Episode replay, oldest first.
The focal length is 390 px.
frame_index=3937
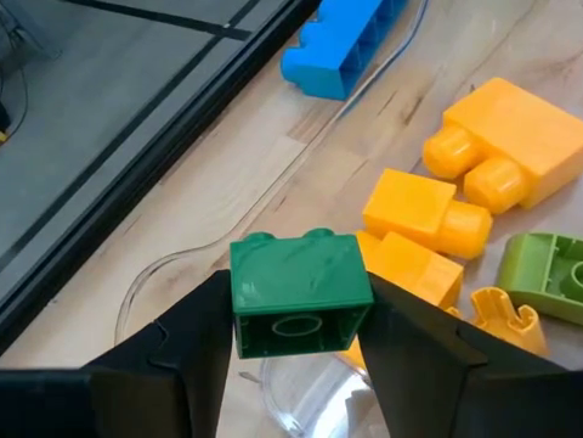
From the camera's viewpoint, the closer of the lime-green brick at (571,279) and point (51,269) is the lime-green brick at (571,279).
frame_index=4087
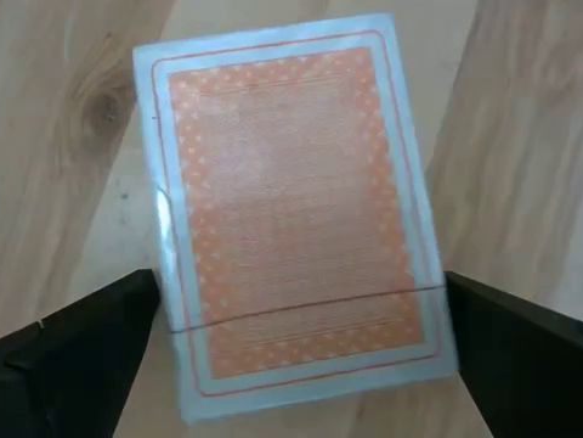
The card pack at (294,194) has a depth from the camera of 10 cm.
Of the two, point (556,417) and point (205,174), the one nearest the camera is point (556,417).
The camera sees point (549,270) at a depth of 12 cm.
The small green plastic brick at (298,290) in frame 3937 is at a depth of 9 cm.
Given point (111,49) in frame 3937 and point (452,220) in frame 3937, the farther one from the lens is point (111,49) in frame 3937.
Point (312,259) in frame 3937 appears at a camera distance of 9 cm.
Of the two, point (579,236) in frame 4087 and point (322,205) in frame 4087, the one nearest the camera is point (322,205) in frame 4087.
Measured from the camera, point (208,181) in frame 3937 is 30 cm away.
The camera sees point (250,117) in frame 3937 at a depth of 33 cm.
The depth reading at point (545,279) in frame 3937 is 18 cm.
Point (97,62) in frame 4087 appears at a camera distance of 11 cm.
